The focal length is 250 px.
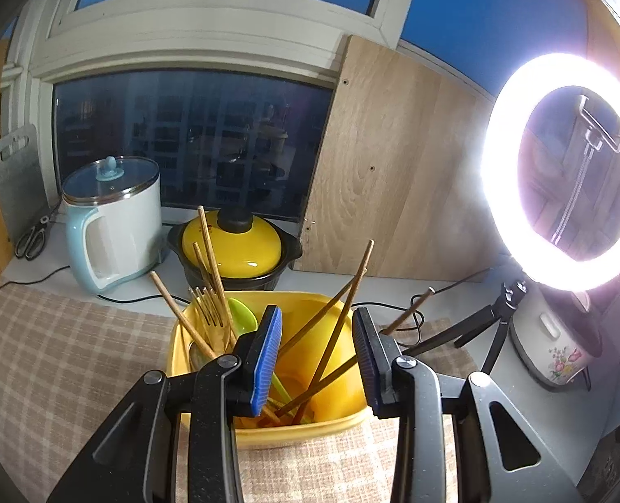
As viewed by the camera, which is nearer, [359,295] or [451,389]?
[451,389]

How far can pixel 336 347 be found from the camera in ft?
0.680

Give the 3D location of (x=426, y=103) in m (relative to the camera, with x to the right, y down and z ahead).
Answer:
(0.191, -0.246, 0.336)

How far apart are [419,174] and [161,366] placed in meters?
0.486

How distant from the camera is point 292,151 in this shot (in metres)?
0.454

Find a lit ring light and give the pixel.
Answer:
[561,167]

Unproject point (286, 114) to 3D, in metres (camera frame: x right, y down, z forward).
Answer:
(-0.044, -0.247, 0.407)

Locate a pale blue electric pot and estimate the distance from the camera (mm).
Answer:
(117, 220), 260 mm

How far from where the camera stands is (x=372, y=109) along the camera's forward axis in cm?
33.5

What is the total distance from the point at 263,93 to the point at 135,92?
0.252 m

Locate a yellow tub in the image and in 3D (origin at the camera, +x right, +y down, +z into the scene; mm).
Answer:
(298,432), at (-7, 104, 119)

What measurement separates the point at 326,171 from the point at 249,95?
201 millimetres

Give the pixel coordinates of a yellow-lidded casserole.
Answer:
(232, 245)

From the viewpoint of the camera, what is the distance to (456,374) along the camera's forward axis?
32.9 centimetres

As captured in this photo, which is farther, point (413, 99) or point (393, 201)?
point (393, 201)

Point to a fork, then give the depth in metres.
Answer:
(207, 307), 0.177 metres

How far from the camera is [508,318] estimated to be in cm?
23.4

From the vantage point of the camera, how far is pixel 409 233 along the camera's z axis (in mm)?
462

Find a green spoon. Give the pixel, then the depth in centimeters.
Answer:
(242, 315), 19.7 centimeters

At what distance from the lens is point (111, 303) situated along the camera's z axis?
27.9 centimetres

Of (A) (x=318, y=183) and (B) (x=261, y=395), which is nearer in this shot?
(B) (x=261, y=395)

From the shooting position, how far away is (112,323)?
0.256 meters

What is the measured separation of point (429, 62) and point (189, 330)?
1.847 ft
